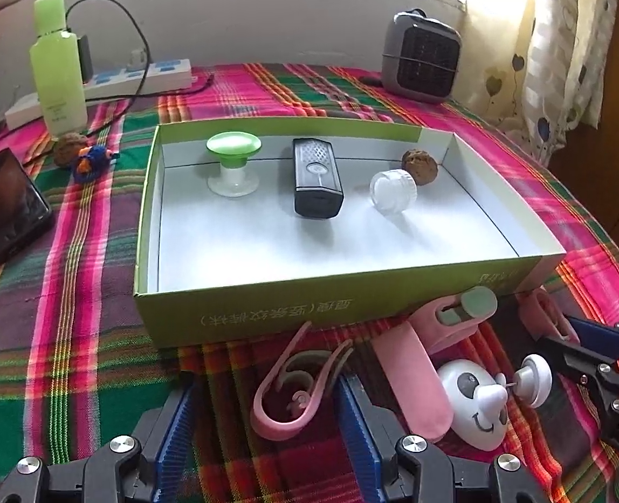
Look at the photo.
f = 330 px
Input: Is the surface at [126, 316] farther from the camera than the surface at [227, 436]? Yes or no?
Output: Yes.
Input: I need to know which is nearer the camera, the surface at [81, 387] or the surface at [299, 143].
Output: The surface at [81, 387].
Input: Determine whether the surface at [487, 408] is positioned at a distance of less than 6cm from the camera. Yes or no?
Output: No.
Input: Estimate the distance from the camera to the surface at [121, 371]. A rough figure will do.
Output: 11cm.
